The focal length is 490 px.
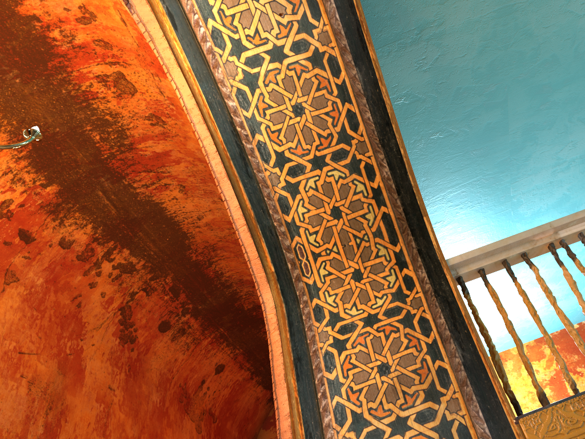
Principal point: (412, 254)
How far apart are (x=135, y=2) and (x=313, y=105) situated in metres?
1.10

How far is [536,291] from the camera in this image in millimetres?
6375

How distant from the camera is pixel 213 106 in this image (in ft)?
9.85

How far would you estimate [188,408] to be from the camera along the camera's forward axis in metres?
5.80

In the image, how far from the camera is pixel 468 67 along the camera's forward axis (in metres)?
3.74

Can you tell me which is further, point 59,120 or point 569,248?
point 59,120

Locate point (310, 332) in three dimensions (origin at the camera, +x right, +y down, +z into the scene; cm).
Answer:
(-61, 49, 302)

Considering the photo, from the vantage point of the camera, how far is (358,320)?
301 cm

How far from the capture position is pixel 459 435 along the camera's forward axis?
245 cm

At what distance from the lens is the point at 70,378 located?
4098mm

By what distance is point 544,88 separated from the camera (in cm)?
409

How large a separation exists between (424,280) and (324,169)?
986 millimetres

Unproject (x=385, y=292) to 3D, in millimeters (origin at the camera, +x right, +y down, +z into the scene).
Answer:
(-148, 242, 3102)

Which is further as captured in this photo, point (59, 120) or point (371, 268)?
point (59, 120)

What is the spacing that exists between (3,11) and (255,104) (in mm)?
1968

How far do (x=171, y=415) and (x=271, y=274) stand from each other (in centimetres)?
324

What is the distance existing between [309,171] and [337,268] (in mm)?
661

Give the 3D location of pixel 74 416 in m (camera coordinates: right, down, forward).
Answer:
(-2.73, 1.33, 4.00)

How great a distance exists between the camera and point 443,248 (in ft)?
17.1

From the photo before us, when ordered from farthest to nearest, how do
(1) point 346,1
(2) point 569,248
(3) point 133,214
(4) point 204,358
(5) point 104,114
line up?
(4) point 204,358, (3) point 133,214, (5) point 104,114, (2) point 569,248, (1) point 346,1

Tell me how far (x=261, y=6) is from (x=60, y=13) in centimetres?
168

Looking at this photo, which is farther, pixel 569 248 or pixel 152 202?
pixel 152 202

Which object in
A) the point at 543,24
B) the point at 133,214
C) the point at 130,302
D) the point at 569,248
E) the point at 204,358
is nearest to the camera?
the point at 569,248
